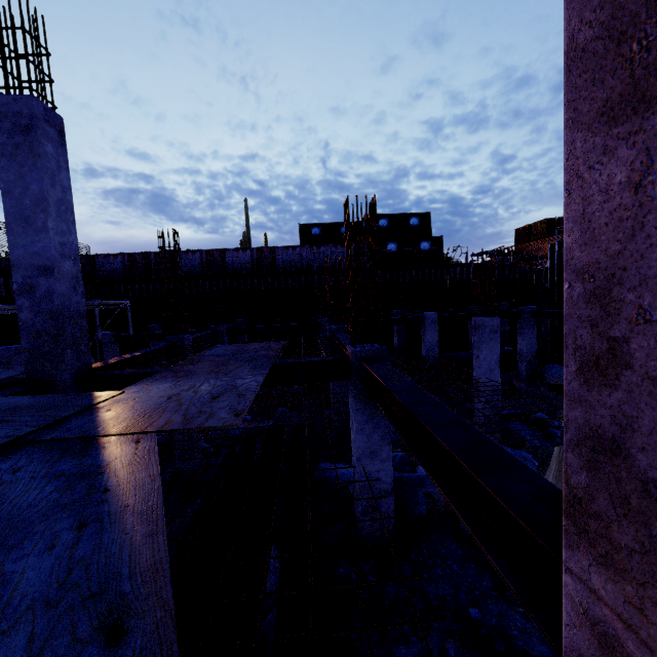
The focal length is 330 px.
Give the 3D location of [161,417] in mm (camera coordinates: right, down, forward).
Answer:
(-1444, 769, 2844)

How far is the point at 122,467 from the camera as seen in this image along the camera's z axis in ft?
6.56

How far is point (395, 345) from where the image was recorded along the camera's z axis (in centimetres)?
2112

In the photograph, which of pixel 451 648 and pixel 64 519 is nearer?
pixel 64 519

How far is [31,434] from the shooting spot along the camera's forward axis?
2.60m

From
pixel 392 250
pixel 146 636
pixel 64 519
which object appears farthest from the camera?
pixel 392 250

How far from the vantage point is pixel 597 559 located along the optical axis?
856 millimetres

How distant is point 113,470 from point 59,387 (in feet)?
13.8

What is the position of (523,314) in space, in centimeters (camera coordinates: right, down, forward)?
(959, -68, 1619)

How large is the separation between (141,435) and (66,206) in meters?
4.78

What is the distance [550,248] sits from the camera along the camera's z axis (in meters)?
17.4

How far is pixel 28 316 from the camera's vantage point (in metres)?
4.94

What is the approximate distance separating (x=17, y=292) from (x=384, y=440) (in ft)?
20.0

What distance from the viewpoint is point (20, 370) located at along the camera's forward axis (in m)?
6.03

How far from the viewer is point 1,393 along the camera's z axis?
4.29 m

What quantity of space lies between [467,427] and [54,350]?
5.82 meters

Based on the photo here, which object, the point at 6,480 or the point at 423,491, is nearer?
the point at 6,480

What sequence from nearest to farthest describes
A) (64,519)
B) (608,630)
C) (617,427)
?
(617,427)
(608,630)
(64,519)

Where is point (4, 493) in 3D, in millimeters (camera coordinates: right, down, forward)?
(-1755, 893, 1780)

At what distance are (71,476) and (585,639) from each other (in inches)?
95.9

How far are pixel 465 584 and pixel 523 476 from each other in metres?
5.03

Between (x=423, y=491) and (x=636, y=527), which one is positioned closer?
(x=636, y=527)

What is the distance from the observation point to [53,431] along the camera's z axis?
2637 mm
